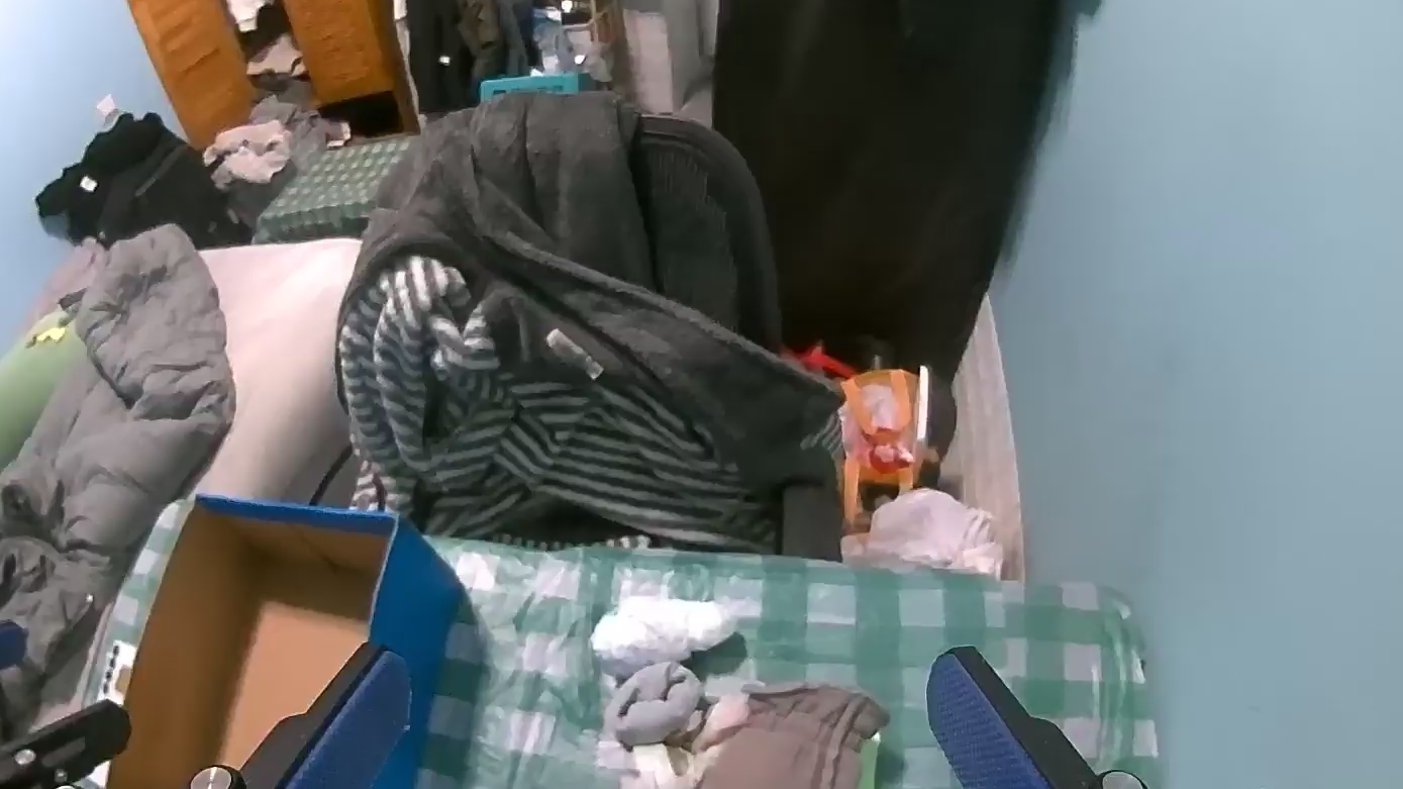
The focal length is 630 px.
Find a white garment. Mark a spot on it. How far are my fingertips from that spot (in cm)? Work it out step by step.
Where the fingertips would meet: pixel (674, 648), depth ≈ 12.9 cm
White garment: pixel (641, 632), depth ≈ 39.9 cm
Forward = object depth − fingertip depth = 39.9 − 12.9 = 27.0 cm
Right of the fingertips ≈ -1.9 cm
Down from the fingertips ≈ 6.5 cm
Distance = √(forward² + right² + down²) = √(27.0² + (-1.9)² + 6.5²) = 27.8 cm
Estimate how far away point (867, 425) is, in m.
0.964
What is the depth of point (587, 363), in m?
0.560
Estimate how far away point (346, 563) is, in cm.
46.7
